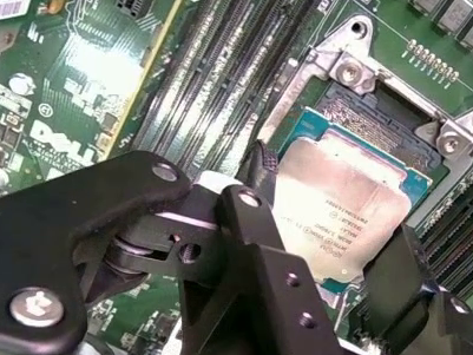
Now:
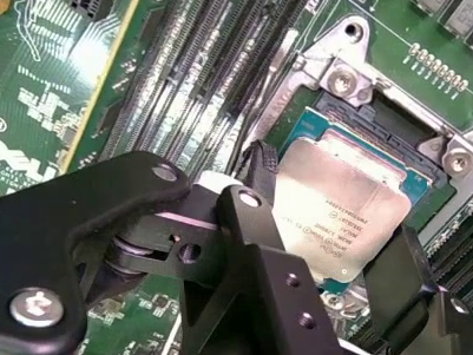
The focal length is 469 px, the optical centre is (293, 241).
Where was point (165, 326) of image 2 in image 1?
hidden
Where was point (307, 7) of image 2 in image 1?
[319, 8]
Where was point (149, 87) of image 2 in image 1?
[179, 78]
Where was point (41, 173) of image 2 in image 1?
[81, 155]
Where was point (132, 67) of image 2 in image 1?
[168, 59]
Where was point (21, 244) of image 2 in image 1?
on the gripper
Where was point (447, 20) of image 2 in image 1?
[440, 19]
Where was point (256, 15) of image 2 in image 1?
[275, 15]
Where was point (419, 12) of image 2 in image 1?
[415, 12]
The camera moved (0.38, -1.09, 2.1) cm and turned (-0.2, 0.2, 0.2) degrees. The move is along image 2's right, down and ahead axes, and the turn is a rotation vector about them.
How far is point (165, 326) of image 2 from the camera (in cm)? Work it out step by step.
Same point in image 1: hidden, so can't triangulate
Depth by eye ≈ 20.3 cm
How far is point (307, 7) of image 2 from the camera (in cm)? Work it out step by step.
Same point in image 1: (319, 8)
Lens distortion: small
With the camera's turn undone = (319, 8) rotated by (0.2, -0.2, -0.2) degrees = (317, 6)
Parallax in x = 317 − 307 = 10 px
Pixels from centre = 317 − 293 = 24 px
Depth = (focal length × move right − pixels from centre × move ahead) / parallax = (469 × 0.38 − 24 × 2.1) / 10 = (178.22 − 50.4) / 10 = 127.82 / 10 = 12.8 cm
